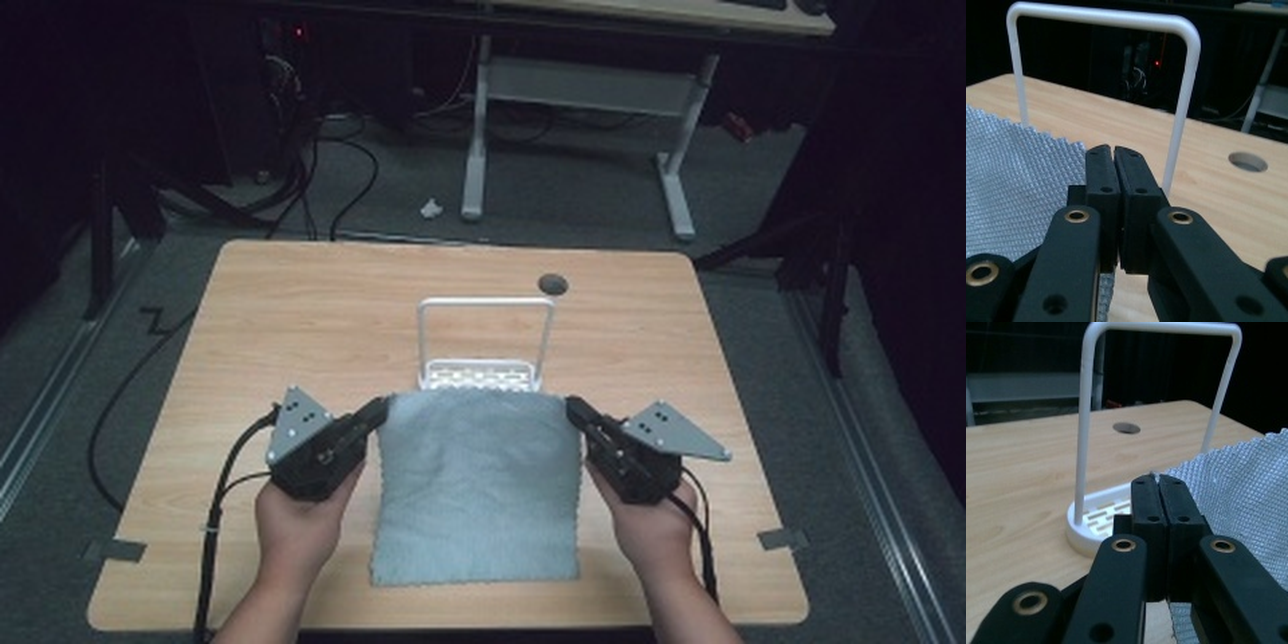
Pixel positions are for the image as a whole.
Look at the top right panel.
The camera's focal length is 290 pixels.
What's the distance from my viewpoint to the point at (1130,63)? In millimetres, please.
1824 millimetres
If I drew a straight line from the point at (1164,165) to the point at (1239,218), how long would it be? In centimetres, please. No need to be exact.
11 centimetres
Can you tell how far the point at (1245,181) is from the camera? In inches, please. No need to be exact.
15 inches
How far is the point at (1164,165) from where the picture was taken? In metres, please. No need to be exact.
0.39 metres
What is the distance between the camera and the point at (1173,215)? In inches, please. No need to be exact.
3 inches
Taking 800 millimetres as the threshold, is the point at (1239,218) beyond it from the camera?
no
